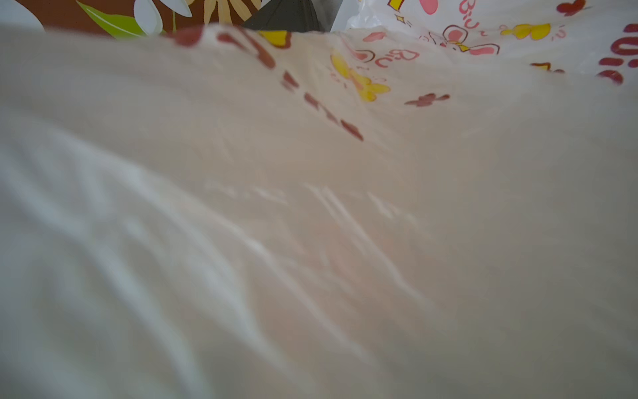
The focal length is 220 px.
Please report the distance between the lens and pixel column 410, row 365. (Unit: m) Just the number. 0.073
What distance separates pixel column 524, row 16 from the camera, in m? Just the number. 0.177
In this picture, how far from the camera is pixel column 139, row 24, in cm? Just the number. 39.9
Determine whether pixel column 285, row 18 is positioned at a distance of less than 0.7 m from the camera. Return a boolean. True
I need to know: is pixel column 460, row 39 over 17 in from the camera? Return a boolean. False
